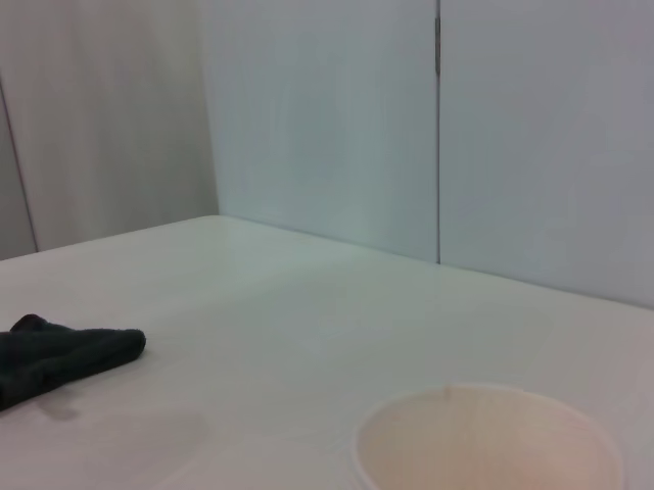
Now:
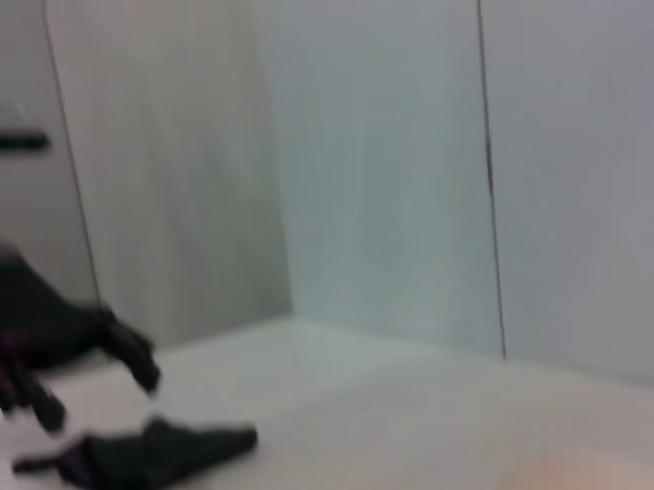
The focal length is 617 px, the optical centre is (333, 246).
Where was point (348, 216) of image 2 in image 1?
[282, 102]
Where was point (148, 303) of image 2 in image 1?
[77, 193]
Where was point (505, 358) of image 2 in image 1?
[438, 267]
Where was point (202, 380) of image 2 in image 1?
[103, 276]
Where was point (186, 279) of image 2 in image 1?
[115, 168]
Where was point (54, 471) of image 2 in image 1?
out of view
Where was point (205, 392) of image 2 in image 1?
[103, 289]
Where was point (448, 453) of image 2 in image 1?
[358, 368]
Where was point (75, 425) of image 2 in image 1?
out of view
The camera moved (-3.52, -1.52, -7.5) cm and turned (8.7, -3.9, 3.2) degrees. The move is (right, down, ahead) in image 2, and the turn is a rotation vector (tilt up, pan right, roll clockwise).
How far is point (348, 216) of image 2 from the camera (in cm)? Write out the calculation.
Match in image 1: (282, 102)
Lens distortion: small
With the camera's turn undone = (282, 102) rotated by (-8.7, 3.9, -3.2) degrees = (320, 200)
Disparity in x = 320 - 348 = -28 px
Pixels from centre = 320 - 333 = -13 px
Depth = (focal length * move right - pixels from centre * move ahead) / disparity = (617 * (-3.52) - (-13) * (-7.5)) / (-28) = (-2171.84 - 97.5) / (-28) = -2269.34 / (-28) = 81.0 cm
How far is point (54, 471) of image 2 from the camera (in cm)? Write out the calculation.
Match in image 1: out of view, so can't triangulate
Depth by eye ~ 49.7 cm
